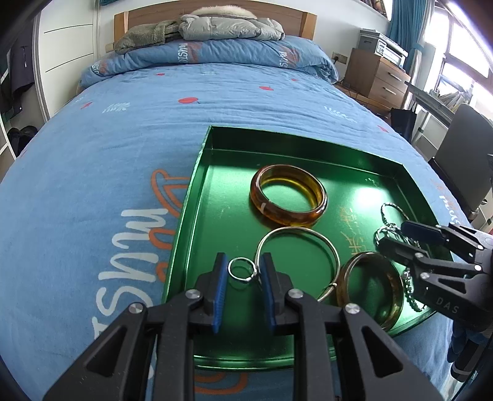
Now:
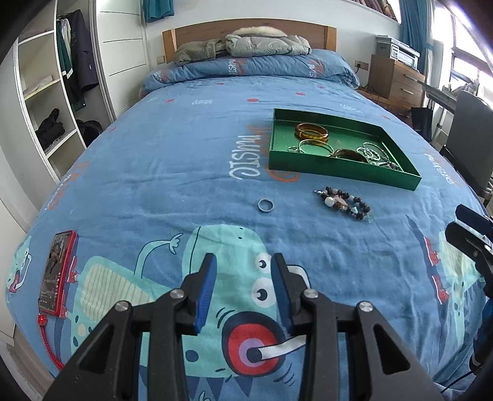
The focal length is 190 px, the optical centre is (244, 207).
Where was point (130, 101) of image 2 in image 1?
[67, 99]
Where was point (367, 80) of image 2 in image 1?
[343, 75]
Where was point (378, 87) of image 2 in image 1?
[357, 83]
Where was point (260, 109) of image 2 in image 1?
[192, 121]
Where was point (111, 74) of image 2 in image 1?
[48, 69]
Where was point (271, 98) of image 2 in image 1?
[220, 97]
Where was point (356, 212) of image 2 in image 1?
out of view
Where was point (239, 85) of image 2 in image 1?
[183, 76]
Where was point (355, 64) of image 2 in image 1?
[332, 56]
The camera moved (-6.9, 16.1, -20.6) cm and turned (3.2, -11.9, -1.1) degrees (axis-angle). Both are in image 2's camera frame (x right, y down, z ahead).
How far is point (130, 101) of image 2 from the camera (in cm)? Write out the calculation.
Same point in image 1: (67, 99)
Lens distortion: too large to triangulate
Depth by eye ≈ 116.3 cm
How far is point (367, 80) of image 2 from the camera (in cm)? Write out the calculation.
Same point in image 1: (343, 75)
Lens distortion: too large to triangulate
Depth by eye ≈ 134.8 cm
